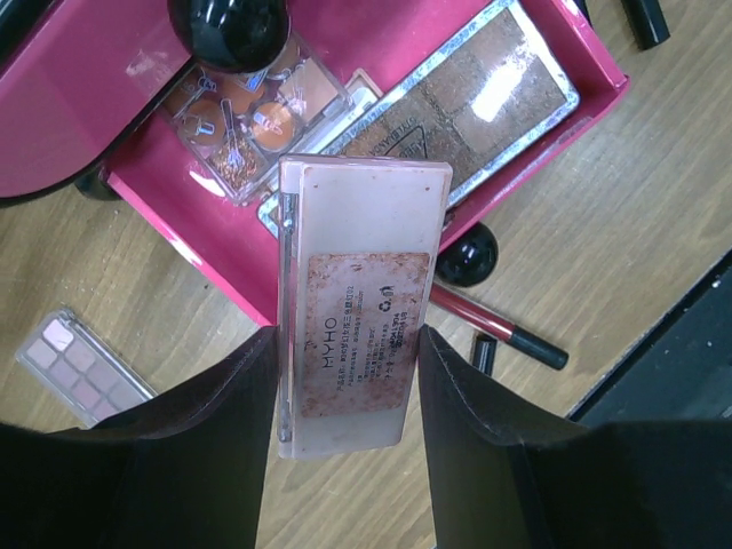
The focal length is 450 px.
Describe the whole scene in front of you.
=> A pink box with shiny black ball-shaped parts sits open on a wood-grain surface, with makeup palettes inside it. Your two dark gripper fingers are on either side of a pale, flat case with a stained label. Around the box are a small palette on the left, a red tube with a black end, and a few other dark items.
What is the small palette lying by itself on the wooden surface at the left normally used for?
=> Applying makeup
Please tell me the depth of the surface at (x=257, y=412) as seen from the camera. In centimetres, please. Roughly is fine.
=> The surface at (x=257, y=412) sits about 11 cm away.
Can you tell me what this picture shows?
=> Your black gripper is holding a flat, pale case with a worn printed label above a pink box of cosmetics on a wooden surface.
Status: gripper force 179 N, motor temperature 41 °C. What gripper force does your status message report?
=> 179 N
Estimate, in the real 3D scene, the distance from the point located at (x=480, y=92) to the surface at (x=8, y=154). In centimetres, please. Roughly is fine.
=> Roughly 16 cm in a straight line.
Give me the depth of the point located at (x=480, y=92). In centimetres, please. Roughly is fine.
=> I'd estimate 17 cm.
